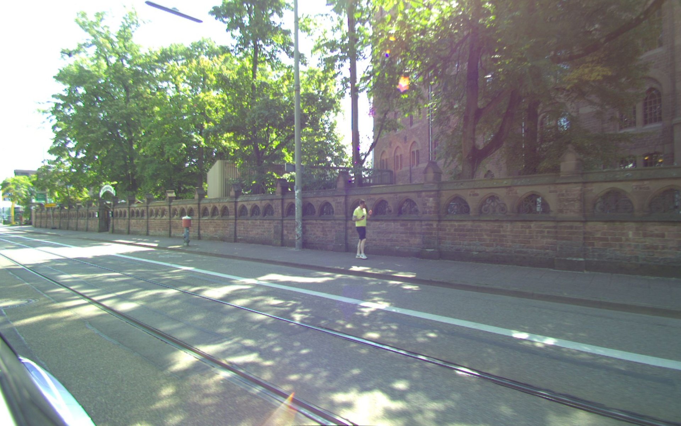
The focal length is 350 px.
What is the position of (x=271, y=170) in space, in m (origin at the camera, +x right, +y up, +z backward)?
(-4.03, 2.51, -22.44)

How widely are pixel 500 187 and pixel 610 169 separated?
228cm

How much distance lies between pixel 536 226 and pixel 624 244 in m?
1.72

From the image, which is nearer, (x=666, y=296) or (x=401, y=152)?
(x=666, y=296)

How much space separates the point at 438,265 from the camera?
938cm

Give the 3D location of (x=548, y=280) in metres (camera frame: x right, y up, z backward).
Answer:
(4.38, -1.37, -7.25)

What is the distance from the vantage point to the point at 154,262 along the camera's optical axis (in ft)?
37.2

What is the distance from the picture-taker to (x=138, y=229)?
83.1 ft

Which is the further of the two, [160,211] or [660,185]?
[160,211]

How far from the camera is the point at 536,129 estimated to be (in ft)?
53.8

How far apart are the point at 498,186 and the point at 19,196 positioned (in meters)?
83.4

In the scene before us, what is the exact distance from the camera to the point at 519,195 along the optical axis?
29.5 feet

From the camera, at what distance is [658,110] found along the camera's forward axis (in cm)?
1937

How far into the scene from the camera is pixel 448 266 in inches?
357

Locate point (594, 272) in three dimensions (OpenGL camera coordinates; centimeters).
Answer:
(565, -128, -772)

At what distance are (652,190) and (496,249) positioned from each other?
11.0ft

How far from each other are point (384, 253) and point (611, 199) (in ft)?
19.8

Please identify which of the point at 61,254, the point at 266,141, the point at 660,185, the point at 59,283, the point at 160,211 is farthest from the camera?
the point at 160,211

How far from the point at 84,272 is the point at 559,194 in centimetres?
1219

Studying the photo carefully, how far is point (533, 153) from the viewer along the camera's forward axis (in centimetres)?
1510

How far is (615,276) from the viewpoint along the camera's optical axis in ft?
23.7

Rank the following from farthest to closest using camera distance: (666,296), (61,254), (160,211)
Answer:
(160,211) → (61,254) → (666,296)

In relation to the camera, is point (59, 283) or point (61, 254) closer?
point (59, 283)
